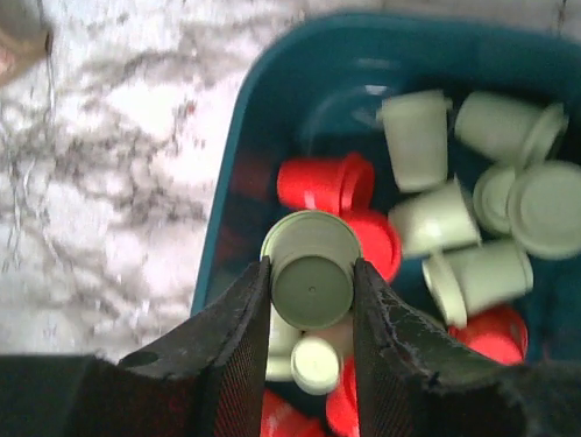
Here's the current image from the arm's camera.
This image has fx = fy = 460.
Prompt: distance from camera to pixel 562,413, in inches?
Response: I'd say 1 inch.

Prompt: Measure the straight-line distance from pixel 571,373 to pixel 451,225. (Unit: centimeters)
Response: Close to 18 centimeters.

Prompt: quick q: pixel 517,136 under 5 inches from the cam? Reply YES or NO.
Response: NO.

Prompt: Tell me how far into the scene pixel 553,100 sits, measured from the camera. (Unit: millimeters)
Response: It's about 196 millimeters away.

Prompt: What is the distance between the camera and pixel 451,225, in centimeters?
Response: 20 centimeters.

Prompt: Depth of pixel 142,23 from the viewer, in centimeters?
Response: About 29 centimeters from the camera.

